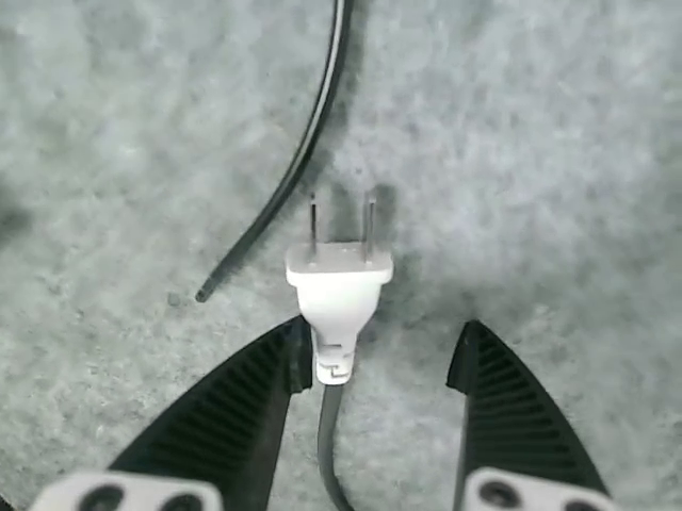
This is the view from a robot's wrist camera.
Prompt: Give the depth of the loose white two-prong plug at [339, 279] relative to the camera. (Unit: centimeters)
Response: 10.4

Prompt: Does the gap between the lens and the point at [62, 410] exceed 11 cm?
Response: yes

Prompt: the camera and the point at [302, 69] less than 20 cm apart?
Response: yes

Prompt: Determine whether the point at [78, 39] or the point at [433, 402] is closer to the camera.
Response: point at [78, 39]

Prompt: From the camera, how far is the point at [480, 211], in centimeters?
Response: 10.9

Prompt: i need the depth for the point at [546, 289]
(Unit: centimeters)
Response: 11.7

